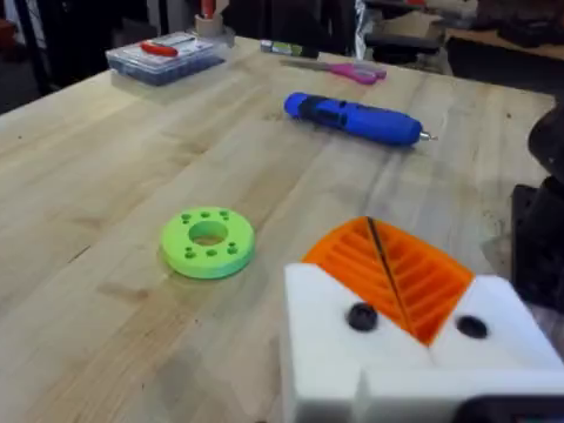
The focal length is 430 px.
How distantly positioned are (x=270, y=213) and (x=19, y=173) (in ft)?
1.021

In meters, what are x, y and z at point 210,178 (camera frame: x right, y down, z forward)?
(-0.088, -0.041, 0.528)

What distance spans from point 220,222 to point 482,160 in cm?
40.0

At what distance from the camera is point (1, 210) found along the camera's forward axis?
1.473ft

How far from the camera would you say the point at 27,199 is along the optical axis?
46.9 centimetres

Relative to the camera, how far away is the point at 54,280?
377 mm

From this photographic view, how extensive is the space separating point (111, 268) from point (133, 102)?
0.383 meters

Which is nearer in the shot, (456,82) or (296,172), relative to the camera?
(296,172)

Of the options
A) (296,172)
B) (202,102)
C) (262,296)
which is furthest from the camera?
(202,102)

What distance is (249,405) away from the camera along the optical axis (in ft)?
0.982

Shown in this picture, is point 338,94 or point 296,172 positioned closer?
point 296,172

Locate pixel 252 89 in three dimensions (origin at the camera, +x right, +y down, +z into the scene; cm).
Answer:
(-5.4, -21.8, 76.8)

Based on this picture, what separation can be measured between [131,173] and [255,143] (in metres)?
0.178

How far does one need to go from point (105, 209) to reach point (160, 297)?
14.9 cm

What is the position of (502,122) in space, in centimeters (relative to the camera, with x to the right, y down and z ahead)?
(36.5, -14.7, 72.5)

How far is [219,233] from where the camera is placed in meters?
0.433

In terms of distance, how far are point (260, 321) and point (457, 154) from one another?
418 mm

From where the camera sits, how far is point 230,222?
0.429 meters

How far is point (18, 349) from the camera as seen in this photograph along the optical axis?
0.319m

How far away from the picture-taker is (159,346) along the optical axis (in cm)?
33.1

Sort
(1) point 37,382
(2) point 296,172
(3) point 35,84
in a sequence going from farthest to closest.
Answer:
(3) point 35,84, (2) point 296,172, (1) point 37,382

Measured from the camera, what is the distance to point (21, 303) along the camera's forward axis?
35.4 cm

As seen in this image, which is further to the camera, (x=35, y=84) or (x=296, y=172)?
(x=35, y=84)
